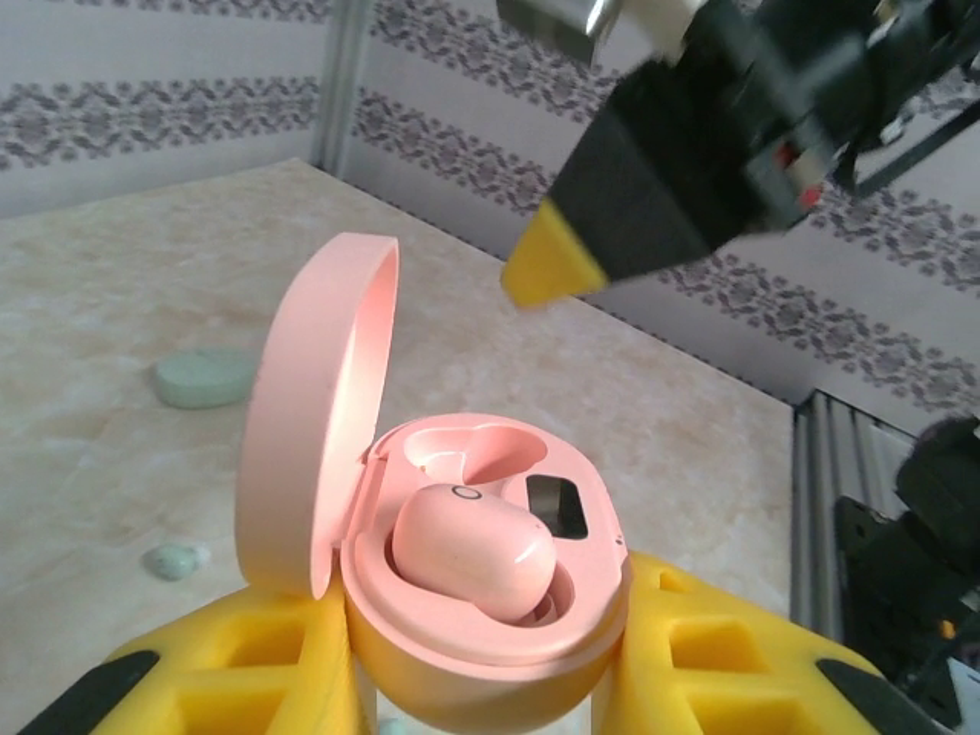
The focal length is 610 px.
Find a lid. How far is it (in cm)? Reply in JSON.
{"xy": [317, 389], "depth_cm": 5.9}
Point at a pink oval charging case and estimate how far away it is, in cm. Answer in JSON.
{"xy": [322, 493], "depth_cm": 6.7}
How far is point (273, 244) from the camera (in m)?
0.619
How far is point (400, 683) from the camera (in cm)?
6.9
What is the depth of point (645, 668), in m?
0.060
